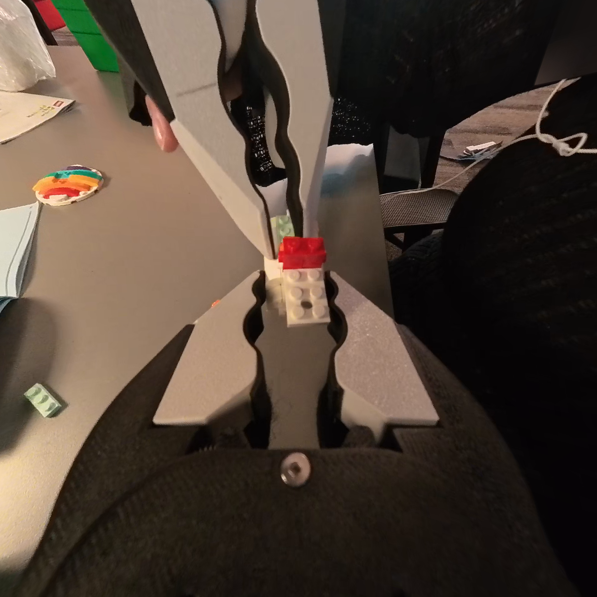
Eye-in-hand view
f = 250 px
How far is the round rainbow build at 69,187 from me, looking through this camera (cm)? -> 25.7
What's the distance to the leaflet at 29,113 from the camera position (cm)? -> 36.2
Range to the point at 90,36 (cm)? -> 41.4
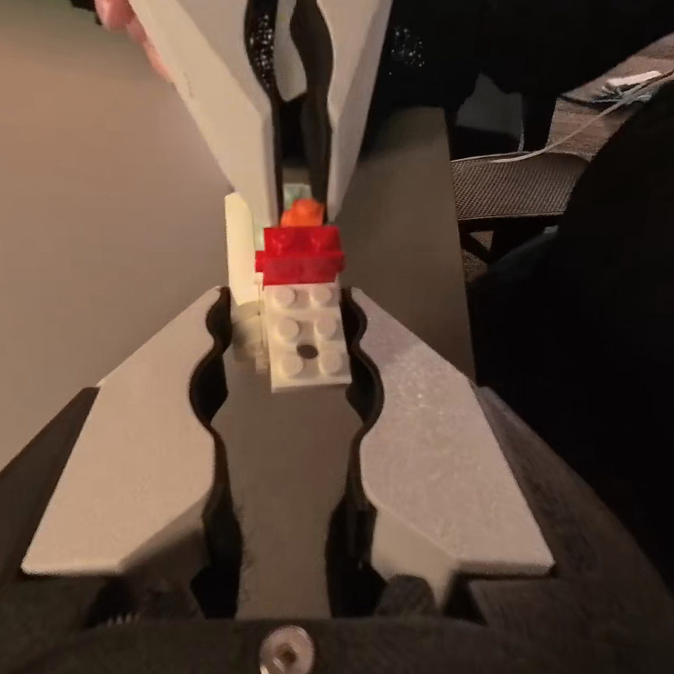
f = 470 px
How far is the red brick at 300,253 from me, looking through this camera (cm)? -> 9.6
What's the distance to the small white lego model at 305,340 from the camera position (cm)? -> 9.6
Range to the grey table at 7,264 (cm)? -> 20.6
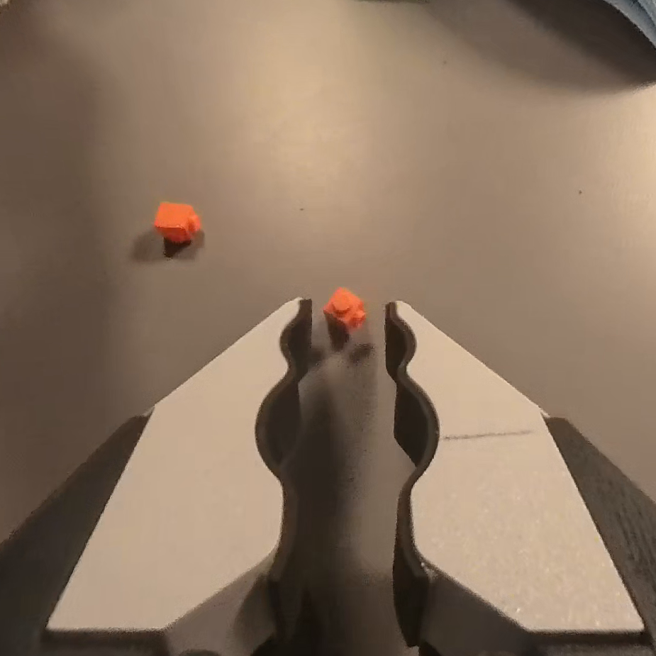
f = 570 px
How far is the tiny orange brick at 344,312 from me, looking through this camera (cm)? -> 15.4
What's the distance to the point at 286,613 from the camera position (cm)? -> 13.1
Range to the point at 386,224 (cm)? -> 17.3
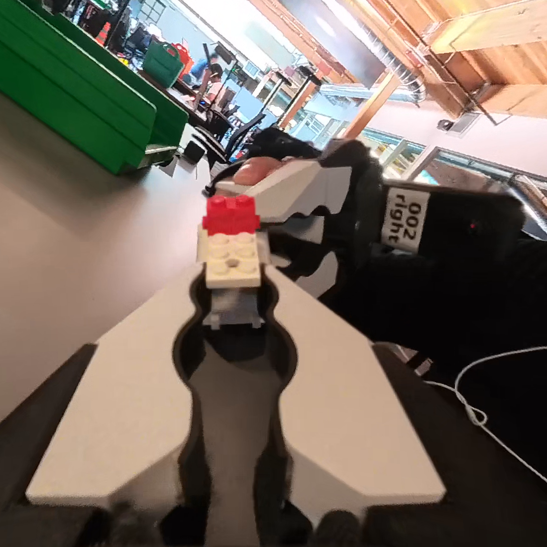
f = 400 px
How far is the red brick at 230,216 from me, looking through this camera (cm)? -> 13.2
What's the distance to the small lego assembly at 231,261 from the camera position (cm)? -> 12.3
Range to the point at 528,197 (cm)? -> 497.3
